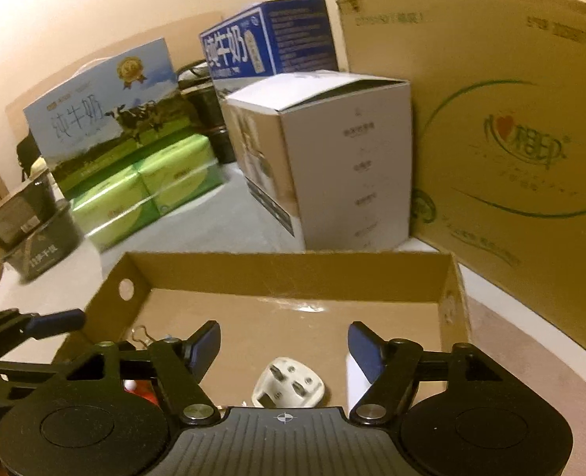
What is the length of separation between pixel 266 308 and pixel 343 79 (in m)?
0.21

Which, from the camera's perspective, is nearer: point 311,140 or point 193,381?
point 193,381

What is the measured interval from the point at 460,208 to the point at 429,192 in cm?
3.8

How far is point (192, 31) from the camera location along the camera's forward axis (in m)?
1.28

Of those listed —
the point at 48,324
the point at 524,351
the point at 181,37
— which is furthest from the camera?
the point at 181,37

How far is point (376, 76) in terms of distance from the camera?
9.70 inches

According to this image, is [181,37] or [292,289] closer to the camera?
[292,289]

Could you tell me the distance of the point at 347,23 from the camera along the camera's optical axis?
0.23m

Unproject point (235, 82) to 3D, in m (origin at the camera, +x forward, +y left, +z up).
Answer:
(0.377, 0.081, 0.226)

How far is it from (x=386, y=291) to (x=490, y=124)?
16.8 centimetres

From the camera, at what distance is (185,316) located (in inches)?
11.26

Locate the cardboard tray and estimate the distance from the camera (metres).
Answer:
[285, 273], 0.259 metres

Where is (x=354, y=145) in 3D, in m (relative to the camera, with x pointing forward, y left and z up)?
(0.219, -0.048, 0.073)

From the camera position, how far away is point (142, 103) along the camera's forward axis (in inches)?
16.20

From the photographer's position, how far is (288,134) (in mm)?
189

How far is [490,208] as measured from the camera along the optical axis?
0.21 metres

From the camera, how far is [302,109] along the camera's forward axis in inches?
7.22

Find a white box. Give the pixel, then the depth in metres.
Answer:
(348, 161), 0.224 metres

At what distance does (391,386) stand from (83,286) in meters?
0.46
